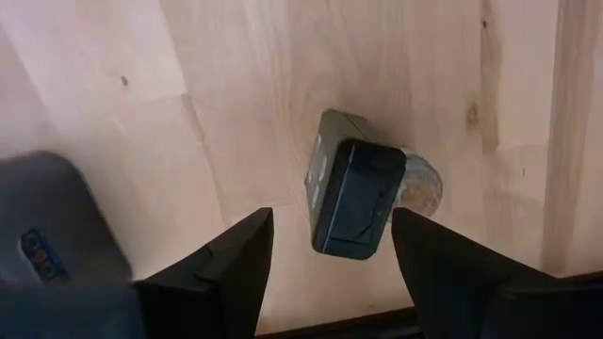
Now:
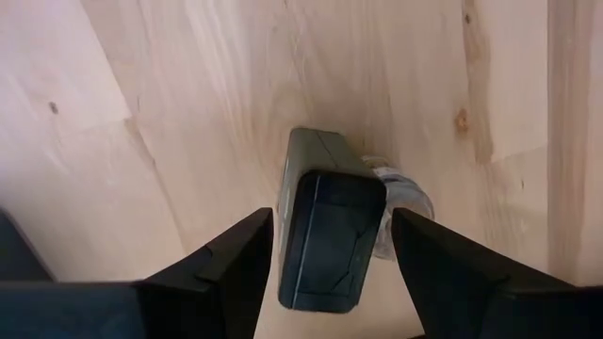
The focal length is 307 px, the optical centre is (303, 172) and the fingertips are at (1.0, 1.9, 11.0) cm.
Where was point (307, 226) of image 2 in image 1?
[341, 183]
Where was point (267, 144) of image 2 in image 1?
[300, 123]
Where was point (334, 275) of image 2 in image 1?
[359, 226]
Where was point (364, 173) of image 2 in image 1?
[390, 145]
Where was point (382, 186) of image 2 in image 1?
[403, 157]
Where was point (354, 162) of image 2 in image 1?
[381, 137]
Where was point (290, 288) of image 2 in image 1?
[323, 235]
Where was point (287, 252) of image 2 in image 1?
[323, 205]
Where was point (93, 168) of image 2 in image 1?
[152, 135]
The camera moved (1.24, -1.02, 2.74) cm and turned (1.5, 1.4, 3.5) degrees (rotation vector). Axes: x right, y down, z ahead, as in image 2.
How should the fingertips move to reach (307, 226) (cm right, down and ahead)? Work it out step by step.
Same point in image 1: (341, 183)
Lens distortion: small
Without the rotation = (341, 183) rotated by (-1.5, -1.4, -3.5) degrees = (334, 189)
Disparity in y = 189 - 226 = -37 px
Pixels from centre = 189 - 172 = 17 px
Depth = (focal length * move down - pixels from centre * move ahead) / disparity = (307 * (-1.02) - 17 * 2.74) / (-37) = (-313.14 - 46.58) / (-37) = -359.72 / (-37) = 9.7 cm
Right of the camera = (x - centre x) * depth / focal length = (307 - 303) * 9.7 / 307 = 0.1 cm
Down from the camera = (y - centre y) * depth / focal length = (226 - 172) * 9.7 / 307 = 1.7 cm
From the fingertips = (right, down, depth) - fingertips = (0.1, 1.7, 9.7) - (1.0, 1.9, 11.0) = (-0.9, -0.2, -1.3) cm
Between the fingers? yes
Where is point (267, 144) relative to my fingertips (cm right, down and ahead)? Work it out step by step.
Same point in image 1: (300, 123)
Lens distortion: small
Without the rotation = (300, 123) rotated by (-1.5, -1.4, -3.5) degrees = (290, 132)
Disparity in x = 290 - 267 = 23 px
Pixels from centre = 290 - 303 = -13 px
Depth = (focal length * move right - pixels from centre * move ahead) / disparity = (307 * 1.24 - (-13) * 2.74) / 23 = (380.68 - (-35.62)) / 23 = 416.3 / 23 = 18.1 cm
Right of the camera = (x - centre x) * depth / focal length = (267 - 303) * 18.1 / 307 = -2.1 cm
Down from the camera = (y - centre y) * depth / focal length = (144 - 172) * 18.1 / 307 = -1.7 cm
From the fingertips = (right, down, depth) - fingertips = (-2.1, -1.7, 18.1) - (1.0, 1.9, 11.0) = (-3.1, -3.6, 7.1) cm
Between the fingers? no
